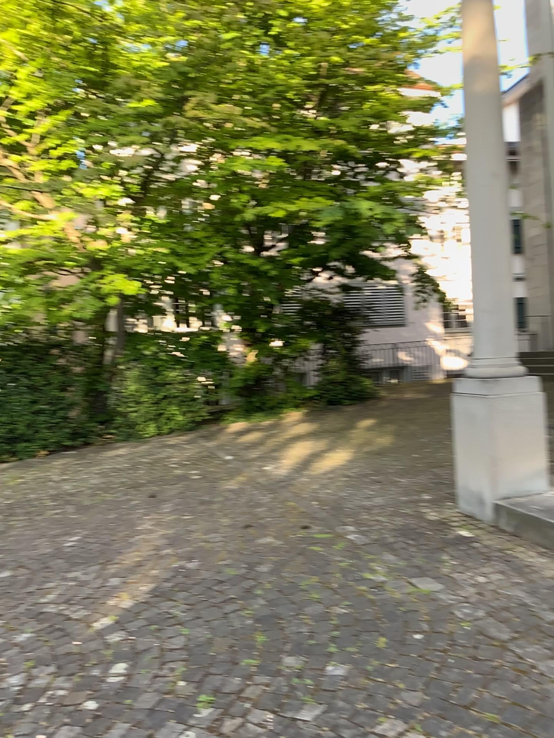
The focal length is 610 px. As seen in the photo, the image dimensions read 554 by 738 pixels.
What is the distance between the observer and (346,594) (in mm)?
2967

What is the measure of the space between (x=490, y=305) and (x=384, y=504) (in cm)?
160

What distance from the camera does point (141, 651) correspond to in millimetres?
2605

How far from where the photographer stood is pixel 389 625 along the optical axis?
2.61m

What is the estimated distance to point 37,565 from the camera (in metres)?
4.05

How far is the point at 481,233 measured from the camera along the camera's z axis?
399 cm

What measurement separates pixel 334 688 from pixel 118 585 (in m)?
1.64

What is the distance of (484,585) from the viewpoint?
2.93 m

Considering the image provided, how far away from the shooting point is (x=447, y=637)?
2463 mm

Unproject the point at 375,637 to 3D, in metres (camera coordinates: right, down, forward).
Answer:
(0.41, 1.14, 2.52)

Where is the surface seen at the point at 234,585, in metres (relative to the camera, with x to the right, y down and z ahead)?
(-0.22, 1.17, 3.21)

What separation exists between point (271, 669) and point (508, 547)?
1685mm

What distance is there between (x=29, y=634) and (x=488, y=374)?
3.03m

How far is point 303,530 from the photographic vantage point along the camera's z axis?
4.03m

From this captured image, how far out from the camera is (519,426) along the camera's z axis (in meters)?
3.94

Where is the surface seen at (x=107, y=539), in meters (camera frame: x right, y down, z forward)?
(-1.21, 1.28, 4.39)
